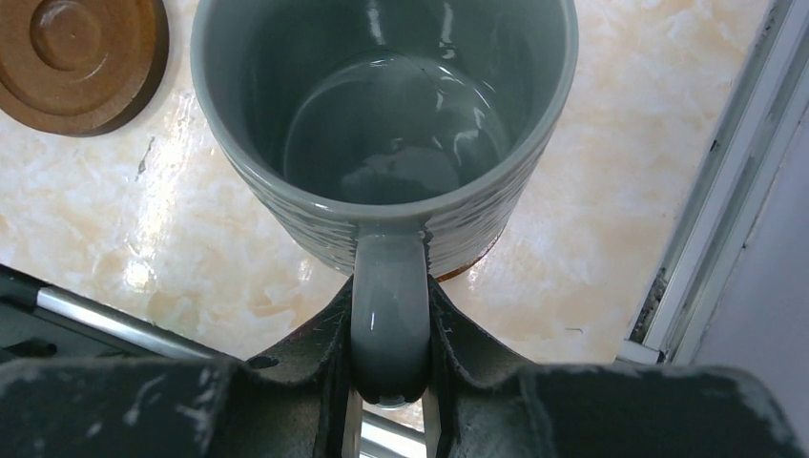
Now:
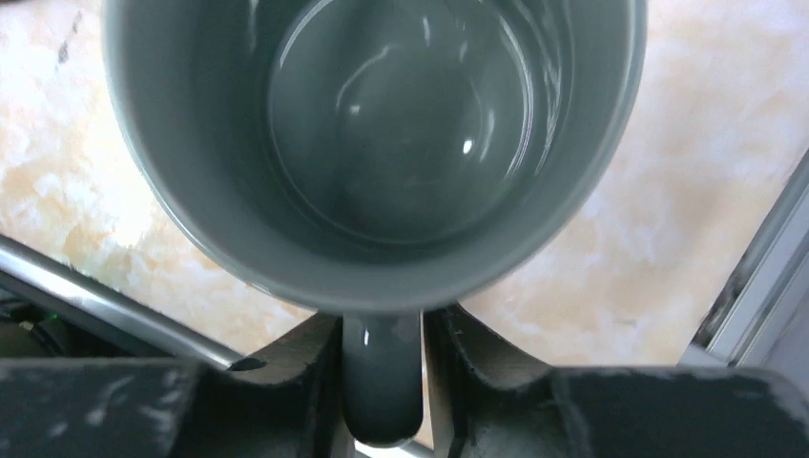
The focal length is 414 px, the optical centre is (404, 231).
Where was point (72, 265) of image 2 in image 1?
[154, 322]
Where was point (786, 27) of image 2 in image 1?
[659, 110]
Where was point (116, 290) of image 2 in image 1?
[189, 338]
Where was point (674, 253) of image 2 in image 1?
[603, 275]
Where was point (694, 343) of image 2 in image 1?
[632, 339]
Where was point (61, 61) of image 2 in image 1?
[140, 172]
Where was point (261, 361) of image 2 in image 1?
on the gripper
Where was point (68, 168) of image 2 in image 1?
[147, 249]
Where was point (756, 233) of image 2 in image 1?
[661, 255]
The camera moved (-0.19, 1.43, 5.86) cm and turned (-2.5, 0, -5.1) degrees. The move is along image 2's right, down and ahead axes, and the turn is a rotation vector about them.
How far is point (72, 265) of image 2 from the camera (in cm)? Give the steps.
In image 1: (154, 322)
Lens distortion: small
With the camera's turn undone = (154, 322) rotated by (2.5, 0, 5.1) degrees = (150, 281)
Shift in x = 150 - 72 = 78 px
Pixels from centre = 150 - 404 = -254 px
Depth = (focal length × move right - pixels from centre × move ahead) / shift = (414 × (-0.19) - (-254) × 5.86) / 78 = (-78.66 - (-1488.44)) / 78 = 1409.78 / 78 = 18.1 cm
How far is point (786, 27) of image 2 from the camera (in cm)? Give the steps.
In image 1: (659, 110)
Lens distortion: small
With the camera's turn undone = (659, 110) rotated by (2.5, 0, 5.1) degrees = (673, 114)
Shift in x = 673 - 786 = -113 px
Pixels from centre = 673 - 404 = 269 px
Depth = (focal length × move right - pixels from centre × move ahead) / shift = (414 × (-0.19) - 269 × 5.86) / (-113) = (-78.66 - 1576.34) / (-113) = -1655 / (-113) = 14.6 cm
